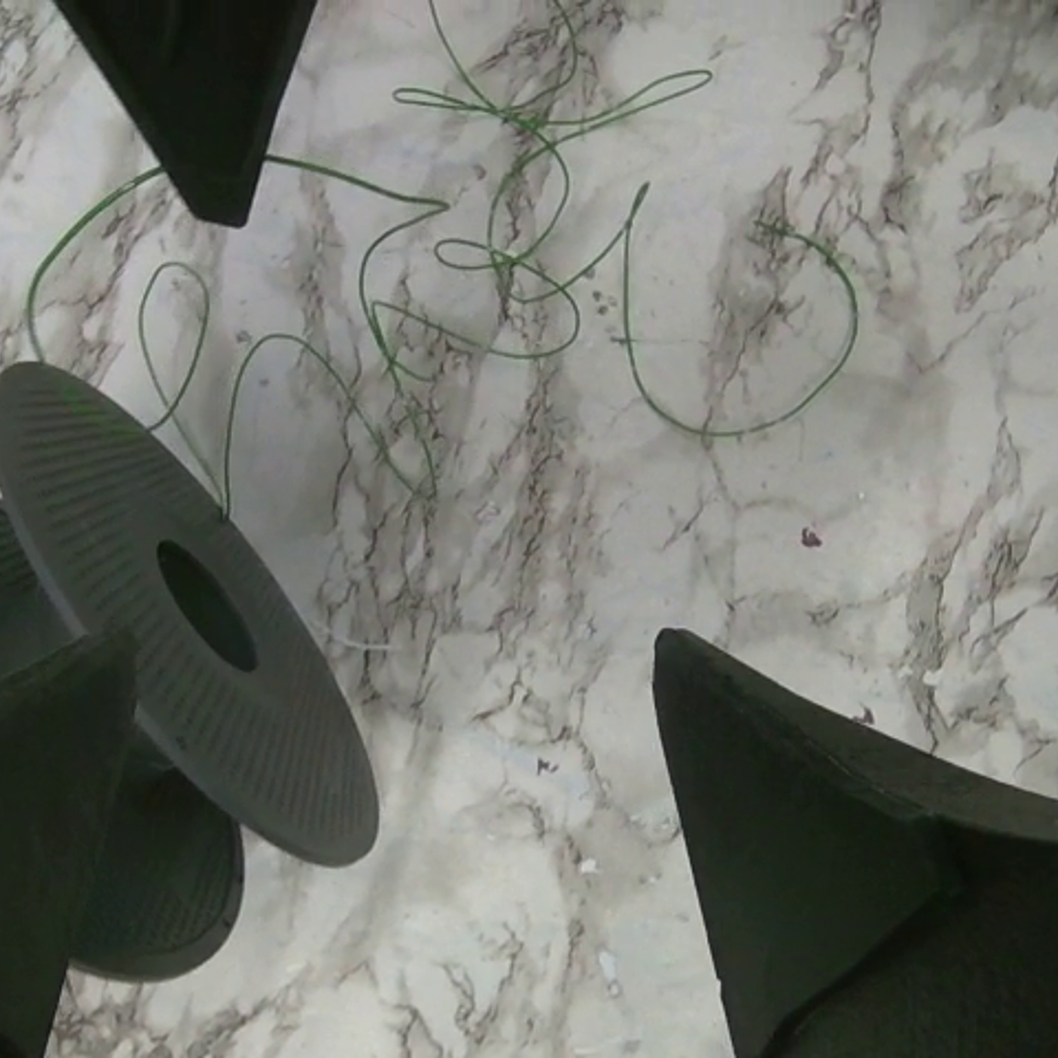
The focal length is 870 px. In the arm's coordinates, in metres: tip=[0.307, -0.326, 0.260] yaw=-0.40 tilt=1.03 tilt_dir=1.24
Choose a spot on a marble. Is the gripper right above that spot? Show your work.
Marble: at (913, 549)
Where the gripper would land: (482, 665)
Gap right in the picture ≈ 0.188 m
Gap up in the picture ≈ 0.048 m
Picture right, in the arm's axes = (cos(yaw), sin(yaw)) = (cos(-0.40), sin(-0.40)) = (0.921, -0.389)
Picture up, in the arm's axes = (-sin(yaw), cos(yaw)) = (0.389, 0.921)
Move = gap right * picture right + gap up * picture up = 0.188 * (0.921, -0.389) + 0.048 * (0.389, 0.921) = (0.192, -0.029) m
New position = tip + move = (0.307, -0.326) + (0.192, -0.029) = (0.499, -0.355) m
Distance to move = sqrt(0.192^2 + (-0.029)^2) = 0.194 m
Lined up (within 0.02 m)? 0.194 >= 0.02, so no
